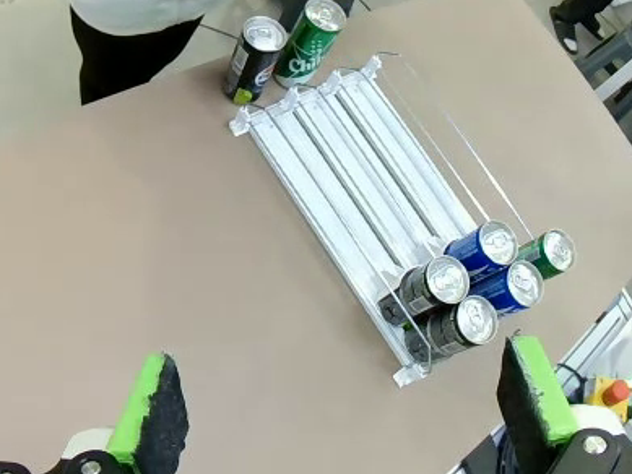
Prompt: Is it wrong to say the green can @ (320,21) isn't to the right of the blue can @ (486,252)?
Response: no

Prompt: Is the blue can @ (486,252) farther from the right or left edge of the photo?
Response: left

Prompt: If you cropped rows off the top of the photo one at a time, which of the green can @ (320,21) or the blue can @ (486,252) would disappear first?
Response: the green can

